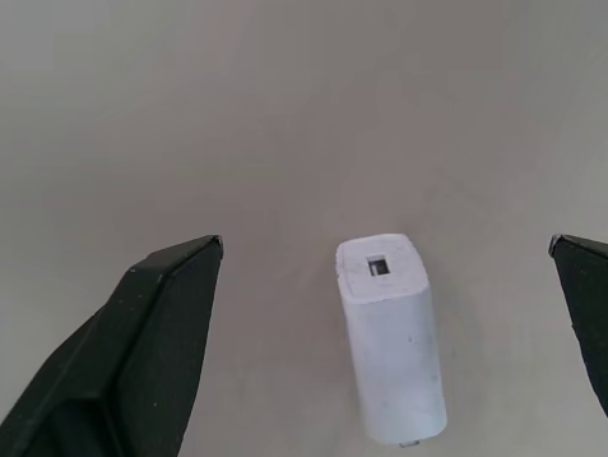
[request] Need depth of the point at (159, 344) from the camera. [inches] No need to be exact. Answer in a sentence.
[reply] It's roughly 3 in from the lens.
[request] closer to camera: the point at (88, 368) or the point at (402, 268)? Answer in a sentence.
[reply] That's the point at (88, 368).
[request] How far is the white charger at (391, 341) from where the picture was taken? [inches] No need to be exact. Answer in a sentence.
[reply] It's about 5 in away.
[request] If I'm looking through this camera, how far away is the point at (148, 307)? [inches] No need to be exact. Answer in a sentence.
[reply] I'd estimate 3 in.
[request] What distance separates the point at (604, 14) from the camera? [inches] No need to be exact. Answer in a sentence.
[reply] That's 5 in.
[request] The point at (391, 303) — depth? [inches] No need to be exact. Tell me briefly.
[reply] 5 in.
